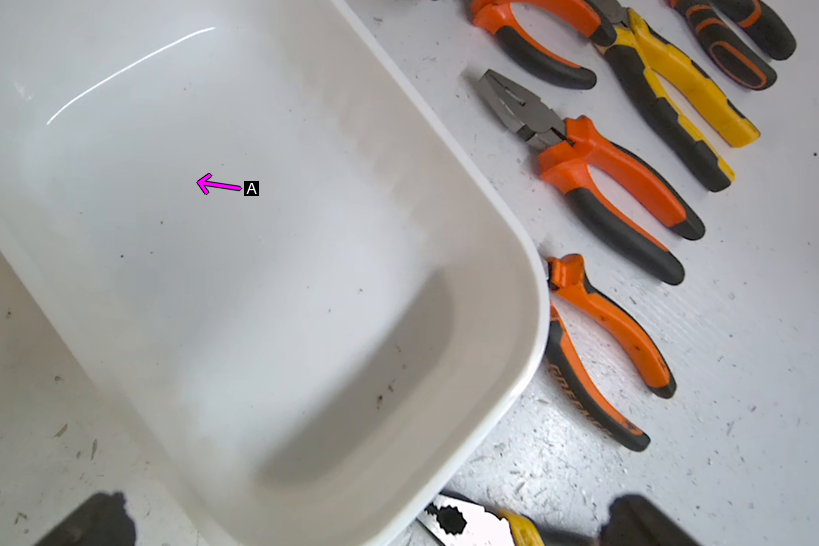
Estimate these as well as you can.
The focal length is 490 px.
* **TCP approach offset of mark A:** 7 inches
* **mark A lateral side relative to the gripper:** Left
